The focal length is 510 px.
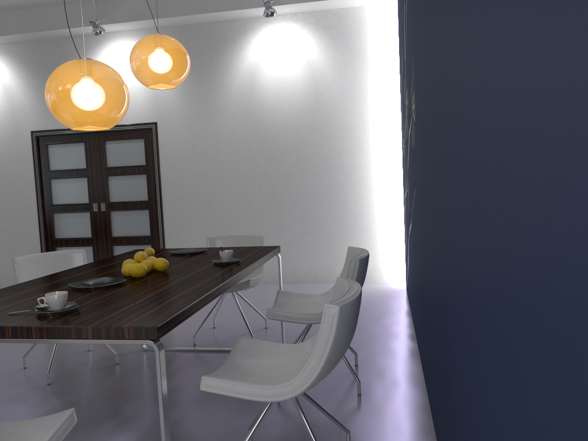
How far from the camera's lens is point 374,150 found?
19.4ft

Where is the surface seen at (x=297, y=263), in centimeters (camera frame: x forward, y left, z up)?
(618, -4, -53)

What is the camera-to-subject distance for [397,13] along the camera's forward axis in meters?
5.74

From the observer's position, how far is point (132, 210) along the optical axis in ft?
21.4

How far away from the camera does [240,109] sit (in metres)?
6.14

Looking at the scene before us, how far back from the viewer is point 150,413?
2.83m

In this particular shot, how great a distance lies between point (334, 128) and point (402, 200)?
45.5 inches

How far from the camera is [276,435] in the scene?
2511 millimetres

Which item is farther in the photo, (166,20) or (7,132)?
(7,132)

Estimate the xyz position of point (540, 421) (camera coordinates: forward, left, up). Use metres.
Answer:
(0.71, -0.34, -0.28)

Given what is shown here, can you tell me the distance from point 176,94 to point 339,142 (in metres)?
2.10

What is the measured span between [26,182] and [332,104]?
4141 millimetres

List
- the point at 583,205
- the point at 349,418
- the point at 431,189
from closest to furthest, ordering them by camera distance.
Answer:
the point at 583,205, the point at 431,189, the point at 349,418

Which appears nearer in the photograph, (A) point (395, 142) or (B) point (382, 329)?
(B) point (382, 329)

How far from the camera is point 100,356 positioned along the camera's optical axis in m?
3.82

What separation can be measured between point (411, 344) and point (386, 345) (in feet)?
0.62

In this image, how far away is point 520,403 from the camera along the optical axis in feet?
2.67

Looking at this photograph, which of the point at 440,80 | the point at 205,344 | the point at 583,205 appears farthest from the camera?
the point at 205,344

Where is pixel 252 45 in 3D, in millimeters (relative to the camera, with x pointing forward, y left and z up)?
(6053, 488, 2078)

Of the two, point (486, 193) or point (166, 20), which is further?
point (166, 20)

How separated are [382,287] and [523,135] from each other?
202 inches

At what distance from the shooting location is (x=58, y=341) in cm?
177

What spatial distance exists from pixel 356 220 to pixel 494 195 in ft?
16.6
